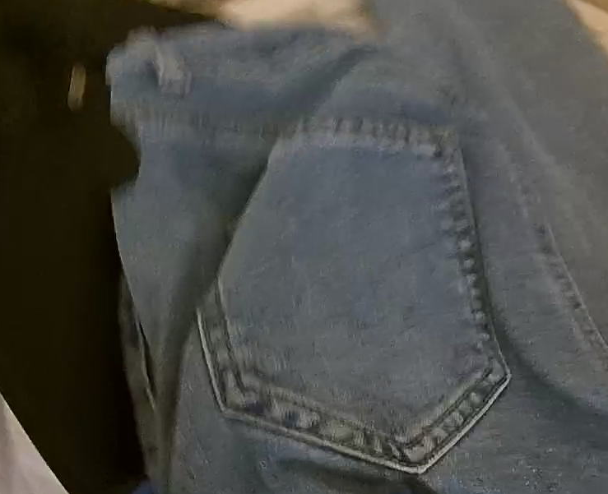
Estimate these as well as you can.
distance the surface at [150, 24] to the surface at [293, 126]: 10.5 cm
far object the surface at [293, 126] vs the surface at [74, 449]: the surface at [293, 126]
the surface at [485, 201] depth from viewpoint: 23.8 cm
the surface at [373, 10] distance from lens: 37.2 cm
